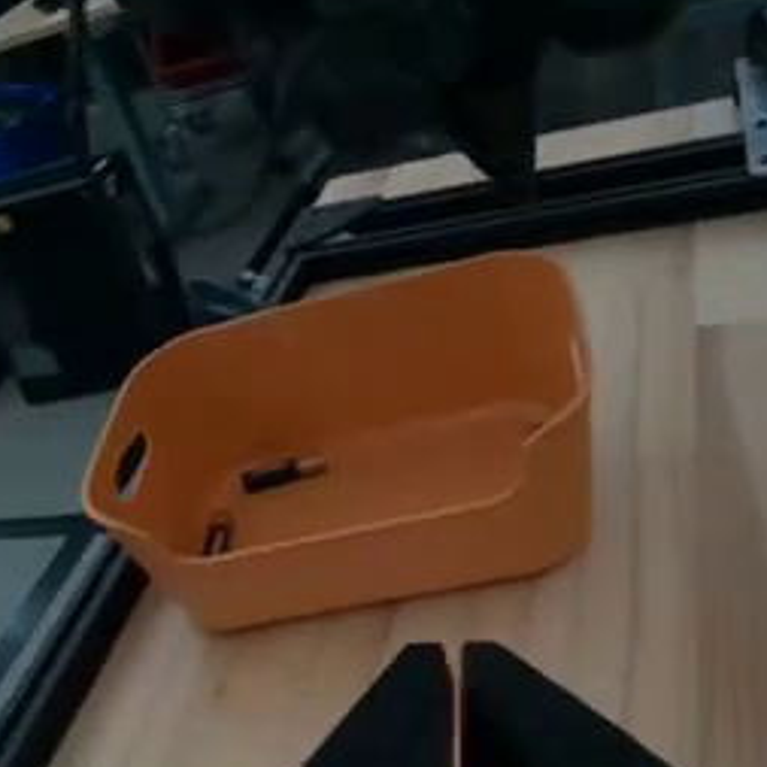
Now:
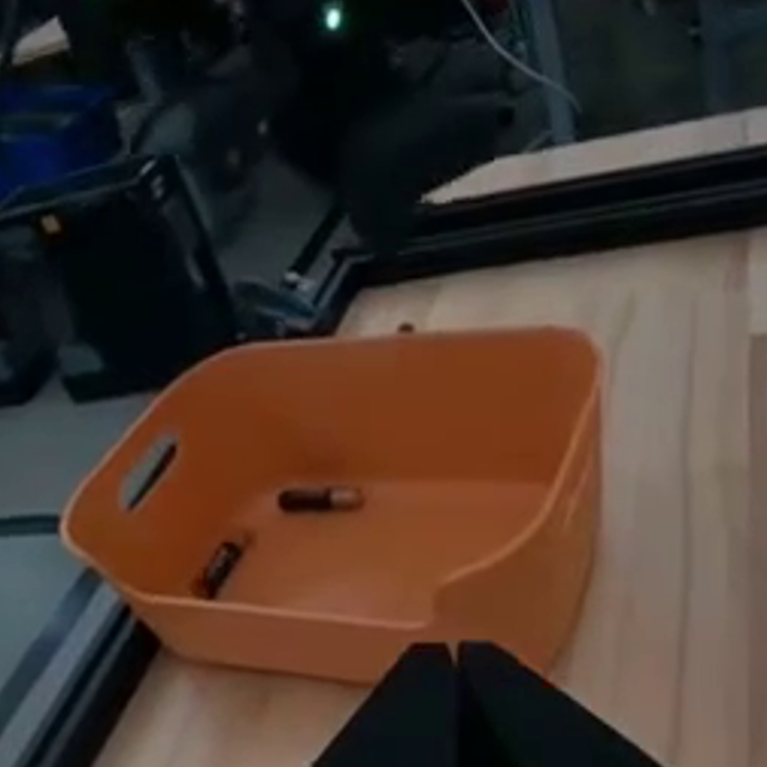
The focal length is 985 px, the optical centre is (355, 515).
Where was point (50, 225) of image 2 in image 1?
[1, 224]
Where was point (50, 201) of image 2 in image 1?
[1, 200]
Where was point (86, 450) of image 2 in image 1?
[49, 450]
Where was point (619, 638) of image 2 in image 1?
[572, 629]
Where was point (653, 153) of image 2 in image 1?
[601, 147]
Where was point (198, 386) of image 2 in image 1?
[148, 386]
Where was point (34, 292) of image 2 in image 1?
out of view
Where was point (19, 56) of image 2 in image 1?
out of view
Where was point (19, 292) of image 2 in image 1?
out of view
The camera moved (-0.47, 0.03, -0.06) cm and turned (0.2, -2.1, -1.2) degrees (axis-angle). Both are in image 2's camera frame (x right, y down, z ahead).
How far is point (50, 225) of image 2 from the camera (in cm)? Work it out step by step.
Match in image 1: (1, 224)
Lens distortion: small
With the camera's turn undone = (1, 224) rotated by (-0.2, 2.1, 1.2) degrees = (48, 224)
Parallax in x = 48 − 50 = -2 px, too small to triangulate
Estimated depth ≈ 241.7 cm
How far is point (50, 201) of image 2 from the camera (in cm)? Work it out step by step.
Match in image 1: (1, 200)
Lens distortion: small
With the camera's turn undone = (1, 200) rotated by (-0.2, 2.1, 1.2) degrees = (48, 201)
Parallax in x = 48 − 50 = -2 px, too small to triangulate
Estimated depth ≈ 240.5 cm
